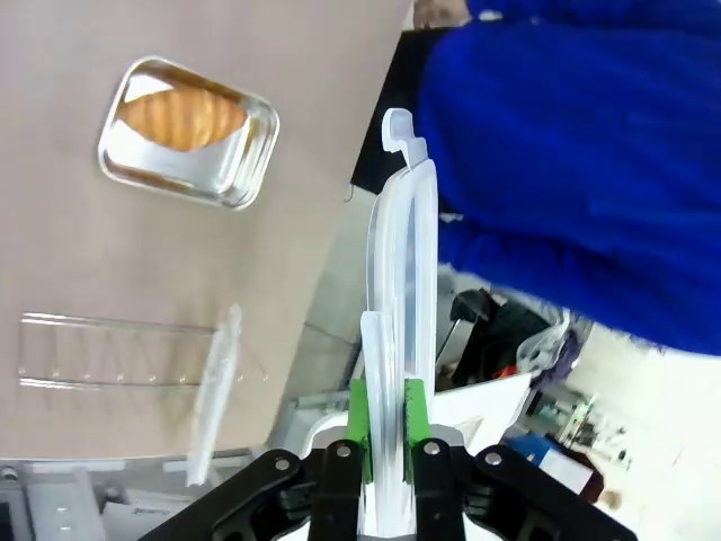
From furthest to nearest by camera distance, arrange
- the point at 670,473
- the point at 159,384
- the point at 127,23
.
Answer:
the point at 670,473, the point at 159,384, the point at 127,23

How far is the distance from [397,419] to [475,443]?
1.461m

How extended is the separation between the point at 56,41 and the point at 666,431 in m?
5.868

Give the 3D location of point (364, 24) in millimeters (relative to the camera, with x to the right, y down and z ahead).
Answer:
(6, -369, 506)

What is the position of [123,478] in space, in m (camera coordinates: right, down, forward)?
(-1.058, 0.880, 1.450)

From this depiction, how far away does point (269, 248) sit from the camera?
1.794ft

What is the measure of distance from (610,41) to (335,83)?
361 mm

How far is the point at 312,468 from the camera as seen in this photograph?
98mm

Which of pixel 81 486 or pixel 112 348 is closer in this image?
pixel 112 348

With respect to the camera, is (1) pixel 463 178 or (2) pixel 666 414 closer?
(1) pixel 463 178

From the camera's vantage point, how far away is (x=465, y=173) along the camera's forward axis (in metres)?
0.527

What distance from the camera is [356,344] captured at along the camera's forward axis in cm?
214.1

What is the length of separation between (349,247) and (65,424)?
1.536m

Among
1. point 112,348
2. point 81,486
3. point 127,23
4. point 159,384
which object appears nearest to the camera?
point 127,23

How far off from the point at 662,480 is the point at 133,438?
18.822ft

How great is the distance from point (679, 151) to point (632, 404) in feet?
17.485

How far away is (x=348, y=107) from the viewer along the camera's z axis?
54.6 centimetres

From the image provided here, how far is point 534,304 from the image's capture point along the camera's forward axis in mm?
1967

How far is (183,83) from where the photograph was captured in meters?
0.368

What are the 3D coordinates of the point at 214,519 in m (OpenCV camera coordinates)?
(-0.032, 0.053, 0.075)

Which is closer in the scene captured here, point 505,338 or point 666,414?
point 505,338

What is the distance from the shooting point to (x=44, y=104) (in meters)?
0.295

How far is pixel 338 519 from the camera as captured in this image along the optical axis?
0.077 meters
